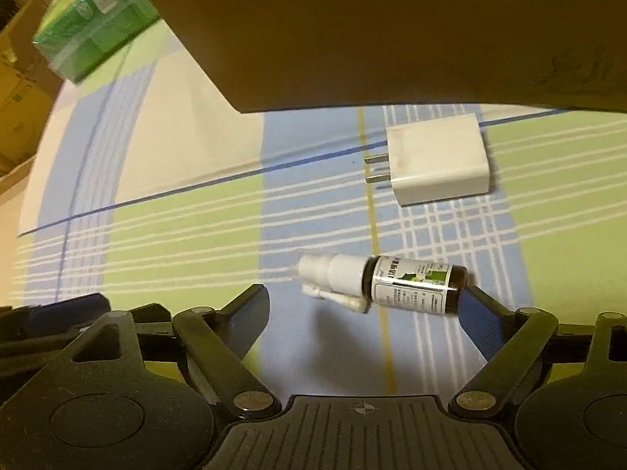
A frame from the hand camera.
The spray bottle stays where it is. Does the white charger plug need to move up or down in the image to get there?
down
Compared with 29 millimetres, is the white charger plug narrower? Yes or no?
No.
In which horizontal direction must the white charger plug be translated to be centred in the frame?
left
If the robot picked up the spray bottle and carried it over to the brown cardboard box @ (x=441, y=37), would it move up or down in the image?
up
